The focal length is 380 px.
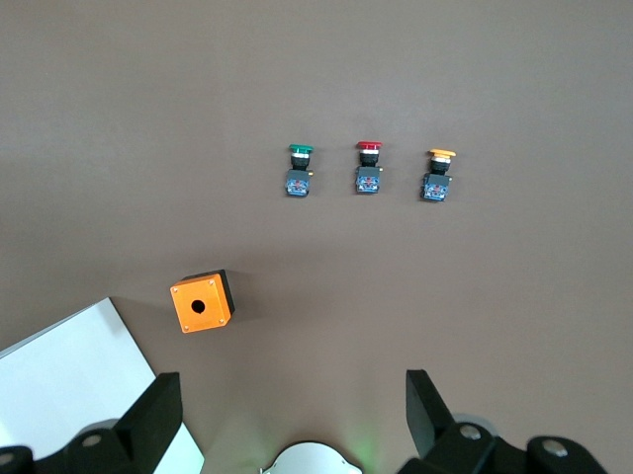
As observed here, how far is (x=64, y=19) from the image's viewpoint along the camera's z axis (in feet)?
1.928

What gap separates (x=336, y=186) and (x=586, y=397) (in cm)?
58.0

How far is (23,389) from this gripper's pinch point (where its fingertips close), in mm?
445

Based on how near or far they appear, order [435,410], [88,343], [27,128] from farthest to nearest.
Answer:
[27,128], [88,343], [435,410]

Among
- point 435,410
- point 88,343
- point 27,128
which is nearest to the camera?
point 435,410

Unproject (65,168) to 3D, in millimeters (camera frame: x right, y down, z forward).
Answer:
(-420, -117, 630)

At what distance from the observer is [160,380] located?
13.9 cm

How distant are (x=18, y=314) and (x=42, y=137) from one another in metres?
0.317

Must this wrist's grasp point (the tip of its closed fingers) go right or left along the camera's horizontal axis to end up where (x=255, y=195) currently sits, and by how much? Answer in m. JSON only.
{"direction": "left", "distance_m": 0.092}

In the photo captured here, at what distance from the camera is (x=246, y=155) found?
61.7 centimetres

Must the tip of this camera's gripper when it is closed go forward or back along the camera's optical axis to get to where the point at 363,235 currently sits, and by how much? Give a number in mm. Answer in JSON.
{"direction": "forward", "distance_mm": 470}

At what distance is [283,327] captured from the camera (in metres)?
0.667

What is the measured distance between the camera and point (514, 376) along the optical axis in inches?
26.38

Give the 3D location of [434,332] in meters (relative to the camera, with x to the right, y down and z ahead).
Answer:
(0.201, 0.162, 0.660)

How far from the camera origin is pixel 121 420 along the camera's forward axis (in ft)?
0.382

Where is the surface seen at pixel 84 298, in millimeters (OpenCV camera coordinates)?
(-411, 106, 667)

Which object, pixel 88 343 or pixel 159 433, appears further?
pixel 88 343

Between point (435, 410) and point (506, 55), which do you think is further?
point (506, 55)

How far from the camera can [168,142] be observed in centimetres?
61.7

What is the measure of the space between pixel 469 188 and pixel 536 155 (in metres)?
0.115

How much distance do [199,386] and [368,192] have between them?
461 millimetres

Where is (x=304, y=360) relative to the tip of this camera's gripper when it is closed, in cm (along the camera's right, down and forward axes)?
(-1.5, 15.7, 51.3)

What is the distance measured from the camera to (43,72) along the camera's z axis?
0.603 meters

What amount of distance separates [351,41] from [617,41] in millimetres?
397

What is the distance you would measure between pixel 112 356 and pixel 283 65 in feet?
1.740

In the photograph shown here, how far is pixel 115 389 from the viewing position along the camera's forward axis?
0.577 meters

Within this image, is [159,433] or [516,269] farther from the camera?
[516,269]
